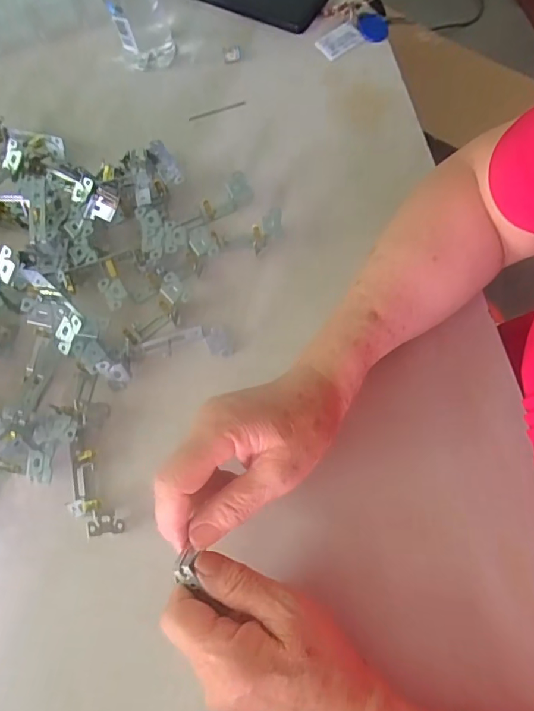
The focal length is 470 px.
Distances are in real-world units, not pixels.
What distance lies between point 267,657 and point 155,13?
2.001 ft

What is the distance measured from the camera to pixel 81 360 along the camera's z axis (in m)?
0.40

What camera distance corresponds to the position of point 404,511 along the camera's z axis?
351mm

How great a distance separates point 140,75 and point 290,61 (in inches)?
6.58

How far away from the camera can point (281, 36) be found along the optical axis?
0.55 m

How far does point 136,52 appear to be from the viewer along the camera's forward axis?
53.8 centimetres

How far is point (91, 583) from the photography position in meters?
0.35

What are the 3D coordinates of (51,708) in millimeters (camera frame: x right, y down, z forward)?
(-150, 248, 328)

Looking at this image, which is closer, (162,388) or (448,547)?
(448,547)

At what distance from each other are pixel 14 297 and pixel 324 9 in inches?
18.57

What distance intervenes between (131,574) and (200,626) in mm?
115

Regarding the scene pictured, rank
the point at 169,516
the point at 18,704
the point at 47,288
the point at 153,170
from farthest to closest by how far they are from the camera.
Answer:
the point at 153,170 → the point at 47,288 → the point at 18,704 → the point at 169,516

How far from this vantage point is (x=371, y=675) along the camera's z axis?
0.26 m

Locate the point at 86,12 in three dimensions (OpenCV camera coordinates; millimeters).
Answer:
(-198, -379, 558)

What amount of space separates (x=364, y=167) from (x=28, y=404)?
14.92 inches

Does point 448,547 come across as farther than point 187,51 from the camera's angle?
No

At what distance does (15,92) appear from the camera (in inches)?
21.73

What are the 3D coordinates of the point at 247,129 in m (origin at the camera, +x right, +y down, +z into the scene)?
(-0.019, -0.230, 0.496)

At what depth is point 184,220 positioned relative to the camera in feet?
1.54

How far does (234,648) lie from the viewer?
9.64 inches

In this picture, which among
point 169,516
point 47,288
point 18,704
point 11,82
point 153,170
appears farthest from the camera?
point 11,82

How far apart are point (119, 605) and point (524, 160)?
1.357 ft
